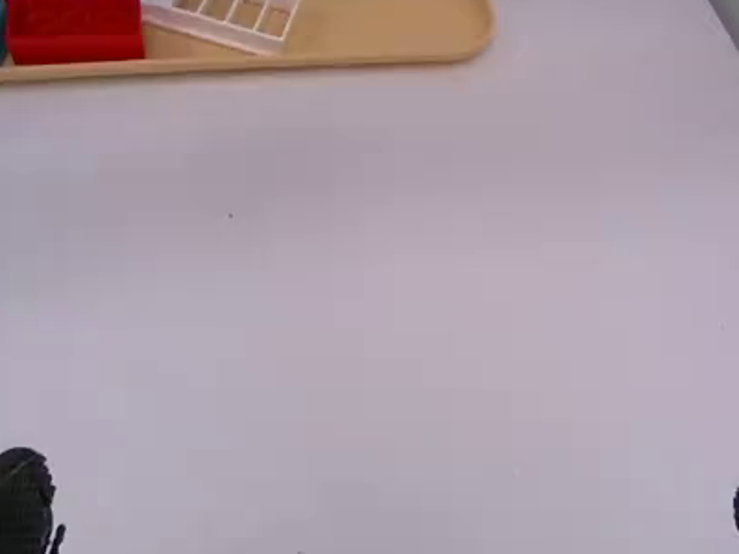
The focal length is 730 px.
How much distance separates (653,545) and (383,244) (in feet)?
0.592

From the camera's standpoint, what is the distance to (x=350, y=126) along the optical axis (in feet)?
1.280

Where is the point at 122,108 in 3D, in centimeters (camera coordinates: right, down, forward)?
(-12.8, -8.8, 37.3)

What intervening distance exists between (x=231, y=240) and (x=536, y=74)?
0.214 m

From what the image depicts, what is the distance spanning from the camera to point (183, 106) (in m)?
0.379

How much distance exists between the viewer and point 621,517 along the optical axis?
31.8 cm

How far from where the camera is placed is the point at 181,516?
0.293 m

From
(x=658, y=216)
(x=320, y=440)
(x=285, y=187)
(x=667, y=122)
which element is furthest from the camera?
(x=667, y=122)

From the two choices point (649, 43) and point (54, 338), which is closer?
point (54, 338)

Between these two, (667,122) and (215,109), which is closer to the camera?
(215,109)

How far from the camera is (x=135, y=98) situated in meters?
0.377

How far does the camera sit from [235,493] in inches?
11.76

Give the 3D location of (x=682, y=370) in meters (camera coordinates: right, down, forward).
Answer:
(0.154, 0.046, 0.354)

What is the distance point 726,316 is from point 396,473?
0.641 feet

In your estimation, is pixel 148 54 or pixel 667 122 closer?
pixel 148 54

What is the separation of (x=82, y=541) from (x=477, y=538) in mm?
154

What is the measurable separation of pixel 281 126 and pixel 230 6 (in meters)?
0.086

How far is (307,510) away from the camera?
11.82 inches

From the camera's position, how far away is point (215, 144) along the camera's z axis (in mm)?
371

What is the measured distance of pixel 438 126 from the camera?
40.0cm

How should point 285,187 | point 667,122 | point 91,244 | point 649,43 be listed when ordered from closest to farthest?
point 91,244
point 285,187
point 667,122
point 649,43

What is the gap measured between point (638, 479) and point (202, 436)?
19.1cm

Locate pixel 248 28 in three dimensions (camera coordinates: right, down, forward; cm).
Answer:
(-6.9, -14.1, 40.3)
